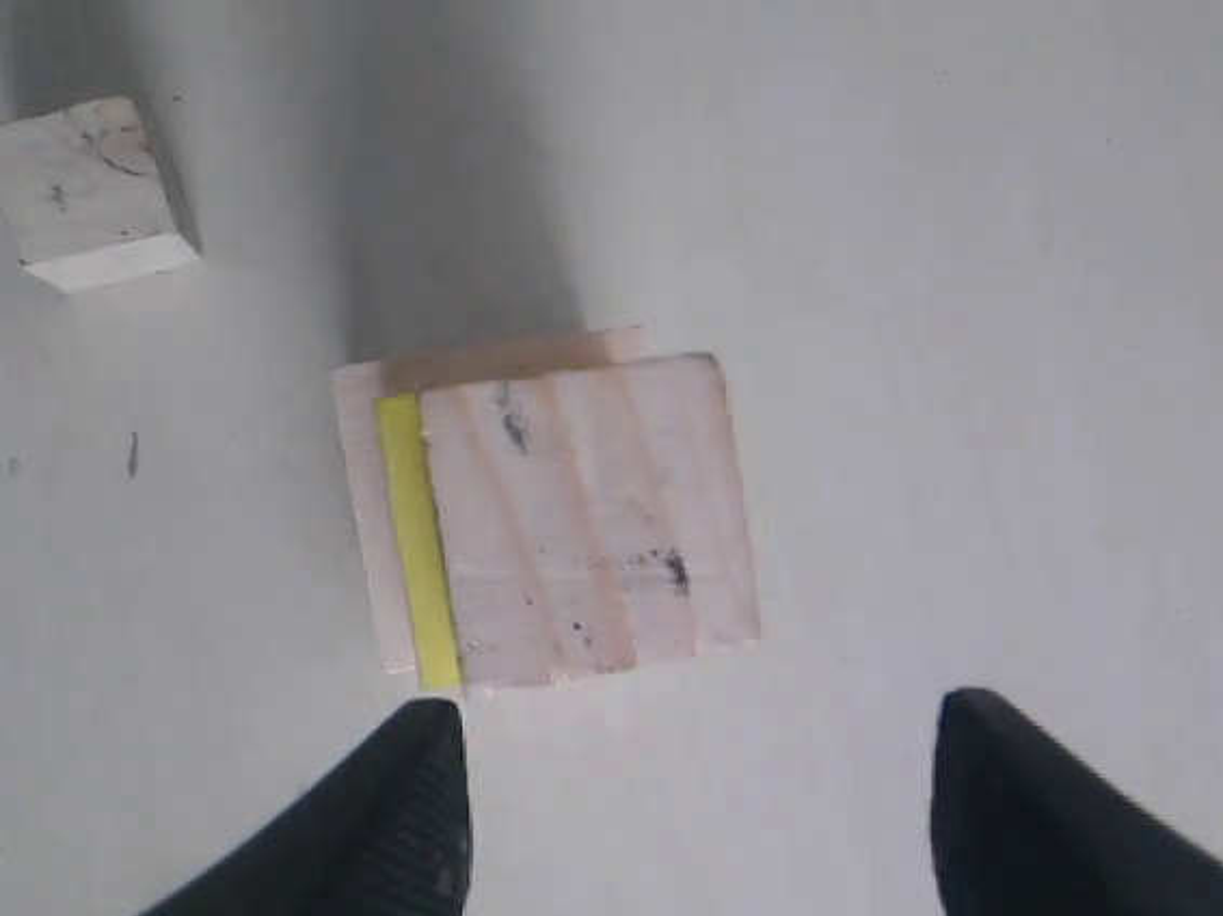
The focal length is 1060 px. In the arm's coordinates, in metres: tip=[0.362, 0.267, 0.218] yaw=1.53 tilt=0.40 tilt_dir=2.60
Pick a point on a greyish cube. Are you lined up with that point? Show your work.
Greyish cube: pixel (588, 519)
Where the gripper would land: (621, 675)
Gap right in the image ≈ -0.006 m
Gap up in the image ≈ 0.026 m
Image right, in the arm's axes = (cos(yaw), sin(yaw)) = (cos(1.53), sin(1.53)) = (0.041, 0.999)
Image up, in the arm's axes = (-sin(yaw), cos(yaw)) = (-0.999, 0.041)
Move = gap right × image right + gap up × image up = -0.006 × (0.041, 0.999) + 0.026 × (-0.999, 0.041) = (-0.026, -0.005) m
Target = tip + move = (0.362, 0.267) + (-0.026, -0.005) = (0.336, 0.262) m
Length of the move = √((-0.026)² + (-0.005)²) = 0.026 m
Lined up (within 0.02 m)? 0.026 ≥ 0.02, so no
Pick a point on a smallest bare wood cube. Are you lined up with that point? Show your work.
Smallest bare wood cube: pixel (89, 191)
Where the gripper would land: (621, 675)
Gap right in the image ≈ -0.130 m
Gap up in the image ≈ 0.110 m
Image right, in the arm's axes = (cos(yaw), sin(yaw)) = (cos(1.53), sin(1.53)) = (0.041, 0.999)
Image up, in the arm's axes = (-sin(yaw), cos(yaw)) = (-0.999, 0.041)
Move = gap right × image right + gap up × image up = -0.130 × (0.041, 0.999) + 0.110 × (-0.999, 0.041) = (-0.115, -0.125) m
Target = tip + move = (0.362, 0.267) + (-0.115, -0.125) = (0.247, 0.142) m
Length of the move = √((-0.115)² + (-0.125)²) = 0.170 m
Lined up (within 0.02 m)? 0.170 ≥ 0.02, so no
